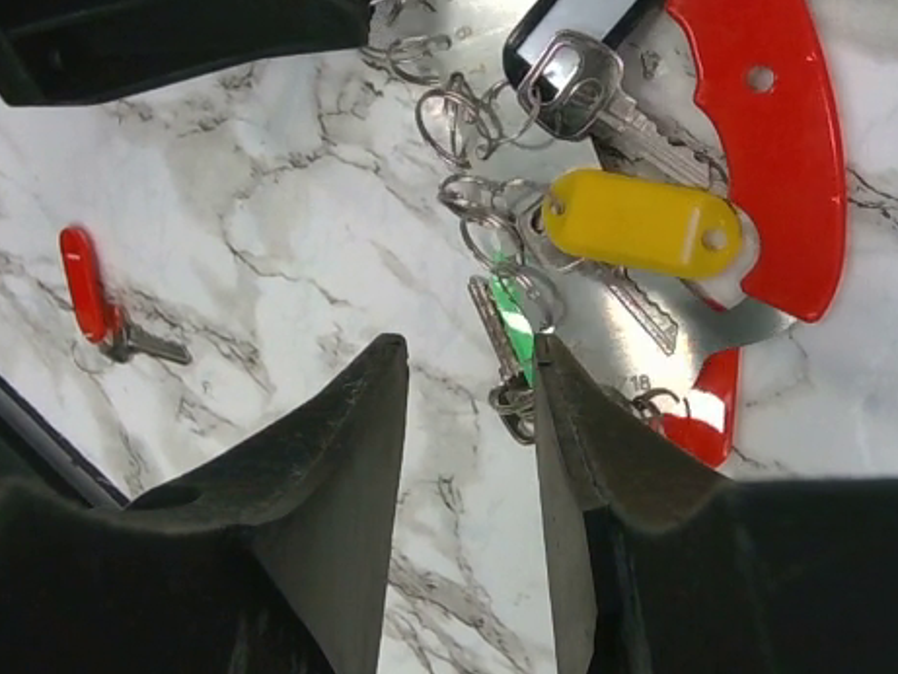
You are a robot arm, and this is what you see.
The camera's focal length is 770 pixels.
In a NumPy image array indexed as img[row, col] with row 0 at the top, is the row index of the red curved handle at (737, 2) larger than that of the yellow-headed key at (606, 217)? no
Which image half, right or left, should the arm drop a lid in so it is on the other side from the red curved handle? left
Where should a text box go to avoid covering the red curved handle, left or right? left
